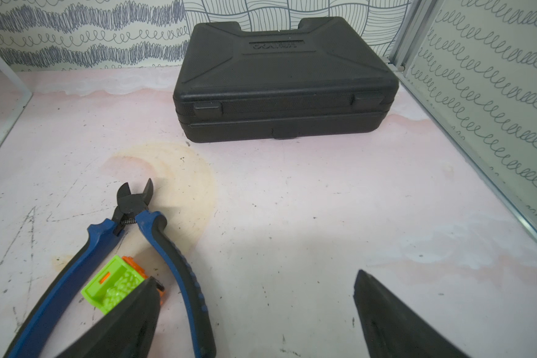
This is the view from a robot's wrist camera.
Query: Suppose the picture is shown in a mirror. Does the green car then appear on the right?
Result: yes
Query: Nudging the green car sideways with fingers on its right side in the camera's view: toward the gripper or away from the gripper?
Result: away from the gripper
